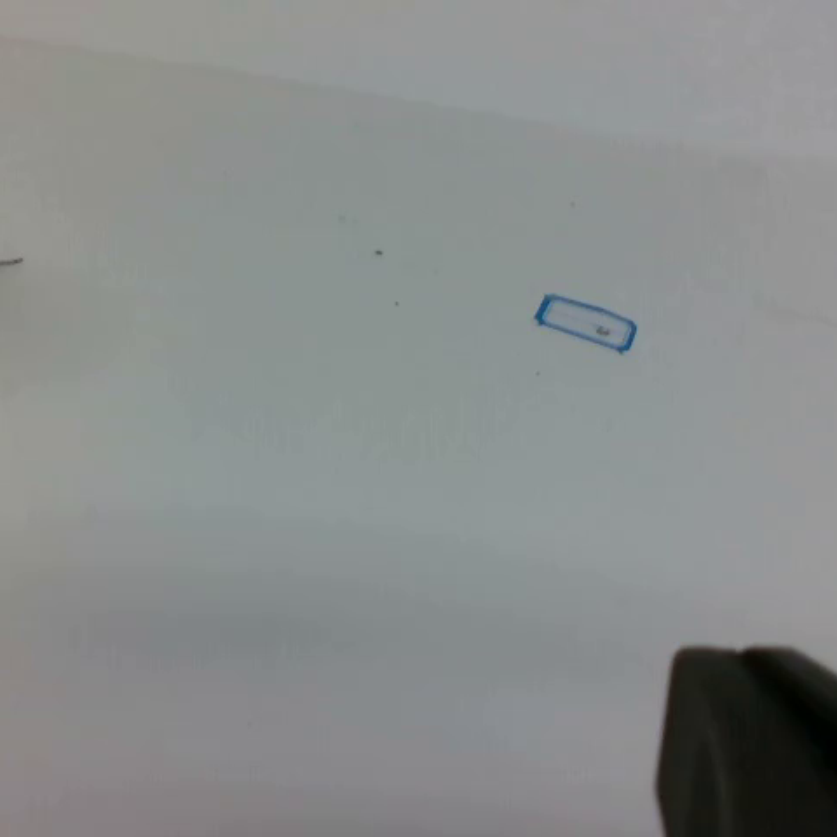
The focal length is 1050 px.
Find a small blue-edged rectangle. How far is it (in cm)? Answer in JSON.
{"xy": [585, 321], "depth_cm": 42.6}
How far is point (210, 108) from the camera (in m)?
0.504
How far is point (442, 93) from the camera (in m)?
0.542
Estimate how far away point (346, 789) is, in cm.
26.5
